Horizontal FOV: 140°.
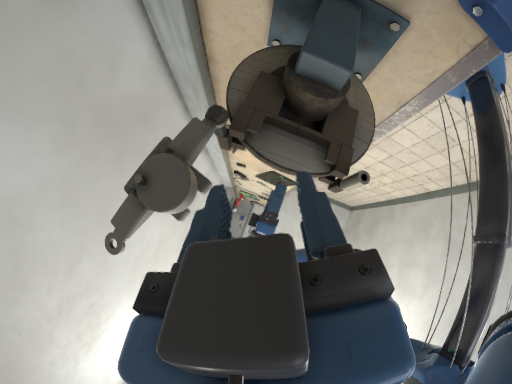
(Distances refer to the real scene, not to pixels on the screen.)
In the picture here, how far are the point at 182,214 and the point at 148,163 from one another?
0.107 m

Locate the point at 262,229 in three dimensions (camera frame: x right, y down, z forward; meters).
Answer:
(0.016, 0.094, 0.524)

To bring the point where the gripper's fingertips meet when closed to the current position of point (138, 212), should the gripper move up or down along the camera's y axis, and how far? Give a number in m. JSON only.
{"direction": "down", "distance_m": 0.020}

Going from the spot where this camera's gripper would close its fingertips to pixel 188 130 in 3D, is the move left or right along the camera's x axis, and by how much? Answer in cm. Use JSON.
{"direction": "left", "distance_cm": 7.7}

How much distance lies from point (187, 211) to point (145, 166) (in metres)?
0.107

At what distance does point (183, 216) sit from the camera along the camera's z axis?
282mm

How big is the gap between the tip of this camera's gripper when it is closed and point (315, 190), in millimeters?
46

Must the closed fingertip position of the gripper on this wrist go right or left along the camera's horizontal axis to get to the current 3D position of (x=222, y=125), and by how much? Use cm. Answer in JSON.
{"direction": "left", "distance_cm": 4.1}

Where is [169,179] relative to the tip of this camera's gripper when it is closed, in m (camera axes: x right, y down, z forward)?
(-0.089, -0.014, 0.034)

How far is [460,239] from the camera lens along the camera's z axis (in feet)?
5.088

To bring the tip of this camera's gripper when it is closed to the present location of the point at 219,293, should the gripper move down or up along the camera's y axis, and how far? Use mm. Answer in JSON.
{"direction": "down", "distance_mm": 21}

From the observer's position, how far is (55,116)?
227 millimetres

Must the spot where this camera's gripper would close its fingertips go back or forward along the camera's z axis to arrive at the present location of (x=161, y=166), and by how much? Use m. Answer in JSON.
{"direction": "forward", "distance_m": 0.035}

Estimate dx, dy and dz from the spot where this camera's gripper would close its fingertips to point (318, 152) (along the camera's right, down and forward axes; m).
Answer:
(0.079, -0.054, 0.111)

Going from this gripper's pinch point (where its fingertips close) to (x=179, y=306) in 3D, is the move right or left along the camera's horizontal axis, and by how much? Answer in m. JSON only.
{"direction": "left", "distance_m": 0.022}

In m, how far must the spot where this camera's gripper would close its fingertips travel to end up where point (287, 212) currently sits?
4.715

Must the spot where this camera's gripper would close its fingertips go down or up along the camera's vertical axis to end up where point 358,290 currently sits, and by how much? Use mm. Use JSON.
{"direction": "down", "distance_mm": 30}

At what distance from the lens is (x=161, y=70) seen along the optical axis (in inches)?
18.93

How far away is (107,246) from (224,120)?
0.190 meters

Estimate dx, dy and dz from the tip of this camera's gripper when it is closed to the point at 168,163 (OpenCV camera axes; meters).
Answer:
(-0.091, -0.030, 0.036)
